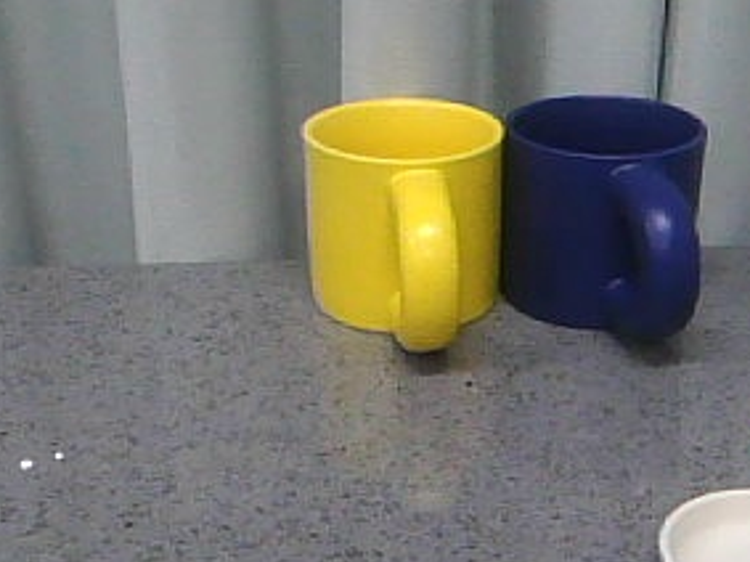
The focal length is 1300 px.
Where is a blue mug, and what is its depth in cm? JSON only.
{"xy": [600, 168], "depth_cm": 53.8}
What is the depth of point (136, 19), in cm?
58.7
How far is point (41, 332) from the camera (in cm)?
58.1
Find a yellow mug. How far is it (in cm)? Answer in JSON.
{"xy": [406, 170], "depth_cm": 53.3}
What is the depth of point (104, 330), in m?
0.581
